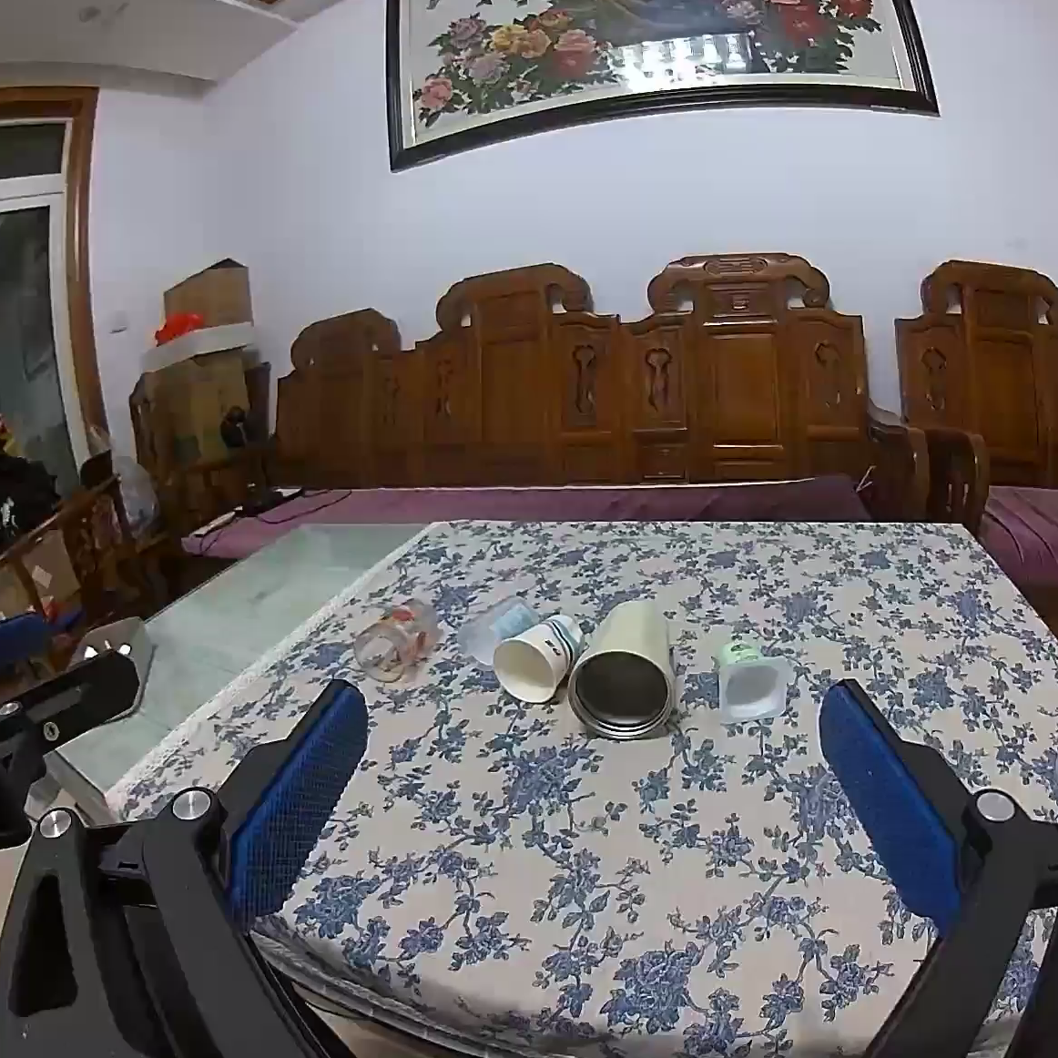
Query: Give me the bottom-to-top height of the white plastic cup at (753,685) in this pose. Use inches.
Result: 2.3
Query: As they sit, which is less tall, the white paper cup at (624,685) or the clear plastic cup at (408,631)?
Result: clear plastic cup
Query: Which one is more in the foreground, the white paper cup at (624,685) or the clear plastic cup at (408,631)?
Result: white paper cup
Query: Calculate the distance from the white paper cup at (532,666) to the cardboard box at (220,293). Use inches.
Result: 87.8
